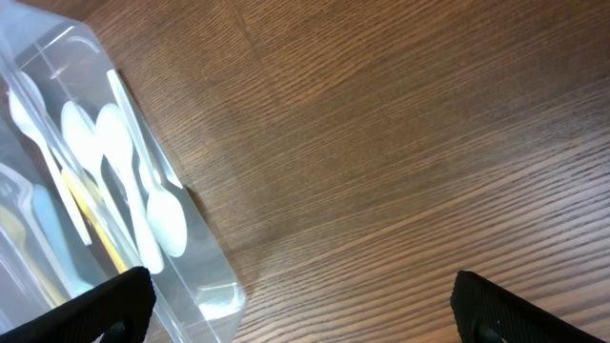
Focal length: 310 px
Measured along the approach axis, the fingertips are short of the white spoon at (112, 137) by 7 in.
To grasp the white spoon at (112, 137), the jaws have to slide left.
